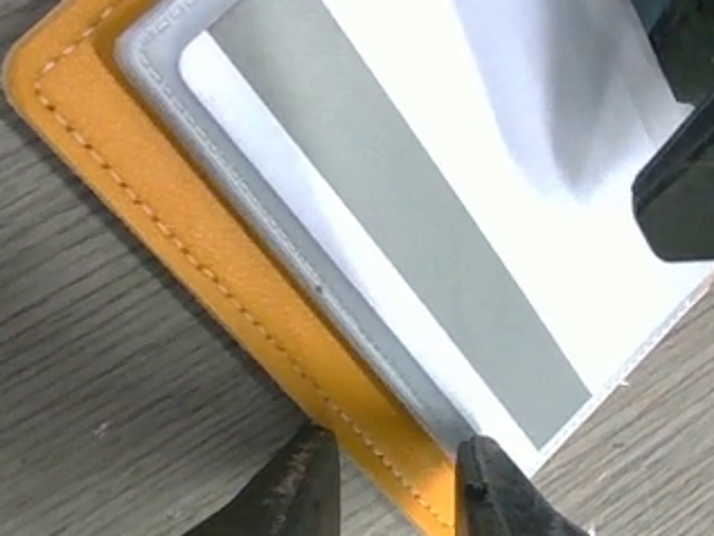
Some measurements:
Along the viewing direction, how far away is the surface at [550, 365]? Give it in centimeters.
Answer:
14.9 centimeters
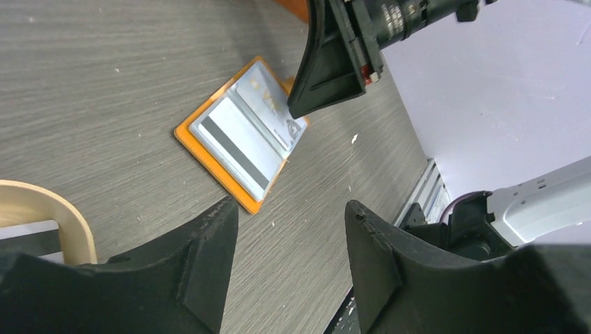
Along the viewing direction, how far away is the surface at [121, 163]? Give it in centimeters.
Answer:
21.3 centimeters
